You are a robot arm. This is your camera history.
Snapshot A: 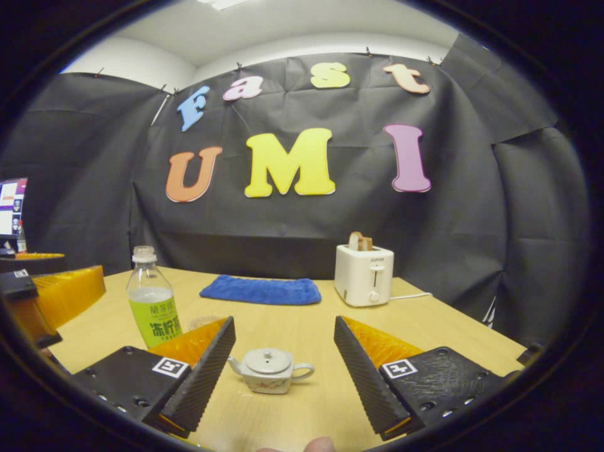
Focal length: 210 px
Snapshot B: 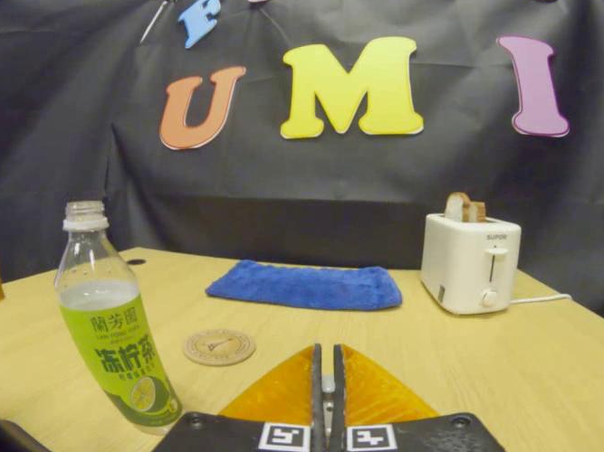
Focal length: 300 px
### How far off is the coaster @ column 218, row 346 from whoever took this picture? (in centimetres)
approximately 31.8 cm

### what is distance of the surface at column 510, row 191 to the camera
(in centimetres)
approximately 51.6 cm

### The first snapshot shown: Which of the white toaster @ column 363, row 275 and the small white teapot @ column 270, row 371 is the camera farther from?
the white toaster

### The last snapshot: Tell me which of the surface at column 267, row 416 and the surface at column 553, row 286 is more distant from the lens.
the surface at column 553, row 286

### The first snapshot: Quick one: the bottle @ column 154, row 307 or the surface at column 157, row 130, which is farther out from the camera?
the surface at column 157, row 130

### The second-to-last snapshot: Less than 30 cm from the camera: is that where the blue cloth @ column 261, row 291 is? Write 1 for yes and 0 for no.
0

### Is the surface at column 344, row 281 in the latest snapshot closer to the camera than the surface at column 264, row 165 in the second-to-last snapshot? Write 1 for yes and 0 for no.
1

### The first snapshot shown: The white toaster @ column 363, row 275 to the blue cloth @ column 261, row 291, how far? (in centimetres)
approximately 29.4 cm

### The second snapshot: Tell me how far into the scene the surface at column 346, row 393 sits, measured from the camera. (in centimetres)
approximately 9.4 cm

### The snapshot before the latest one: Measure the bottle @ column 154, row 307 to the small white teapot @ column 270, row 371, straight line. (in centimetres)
approximately 14.5 cm

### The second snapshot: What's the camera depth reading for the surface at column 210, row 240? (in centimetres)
approximately 80.5 cm

